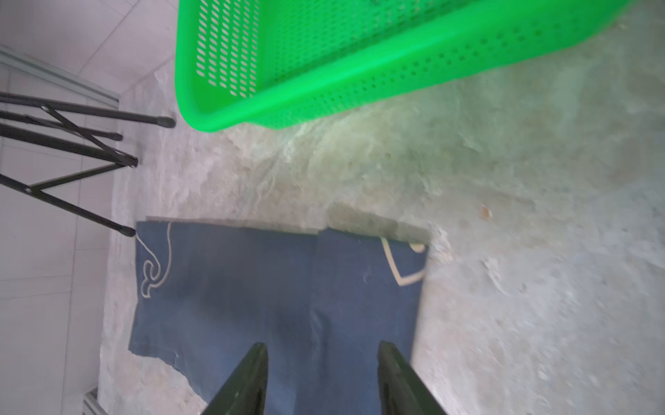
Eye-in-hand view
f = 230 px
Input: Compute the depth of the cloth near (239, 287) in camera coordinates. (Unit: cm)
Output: 32 cm
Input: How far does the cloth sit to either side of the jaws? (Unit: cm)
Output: 12 cm left
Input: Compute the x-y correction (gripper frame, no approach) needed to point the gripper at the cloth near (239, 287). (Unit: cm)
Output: 12 cm left / 14 cm down
